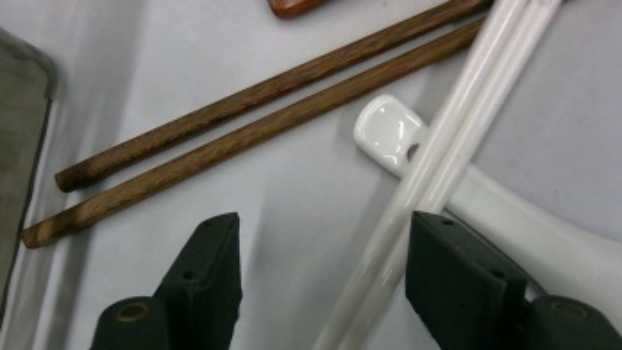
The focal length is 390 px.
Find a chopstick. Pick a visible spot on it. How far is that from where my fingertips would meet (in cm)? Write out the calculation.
Where the fingertips would meet: at (325, 240), depth ≈ 11.4 cm
Chopstick: at (218, 150), depth ≈ 11.7 cm
Forward = object depth − fingertip depth = 11.7 − 11.4 = 0.3 cm
Right of the fingertips ≈ -3.2 cm
Down from the fingertips ≈ -2.7 cm
Total distance = √(forward² + right² + down²) = √(0.3² + (-3.2)² + (-2.7)²) = 4.2 cm
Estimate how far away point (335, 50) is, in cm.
11.5
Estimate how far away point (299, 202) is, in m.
0.121
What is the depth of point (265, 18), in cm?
12.1
